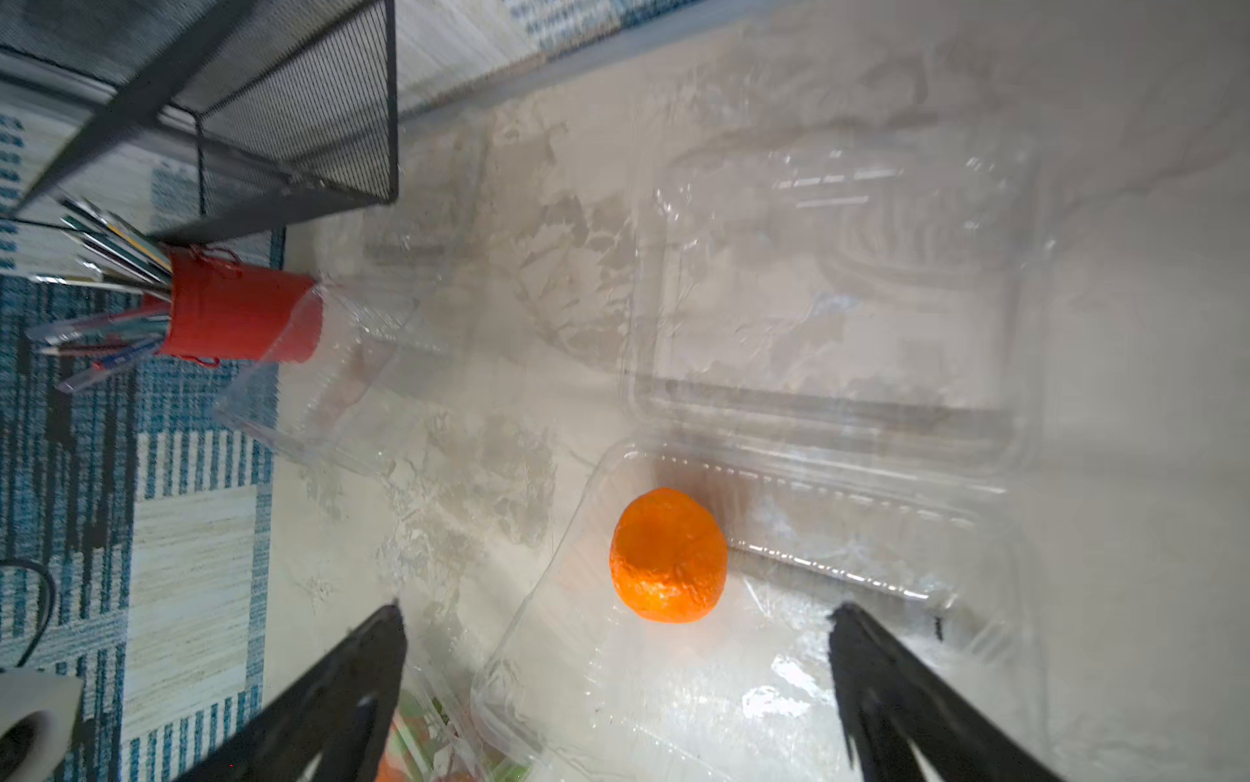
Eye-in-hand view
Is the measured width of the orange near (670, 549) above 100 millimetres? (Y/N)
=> N.
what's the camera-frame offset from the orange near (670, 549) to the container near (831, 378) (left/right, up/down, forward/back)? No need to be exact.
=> Right: 76 millimetres; up: 74 millimetres; forward: 3 millimetres.
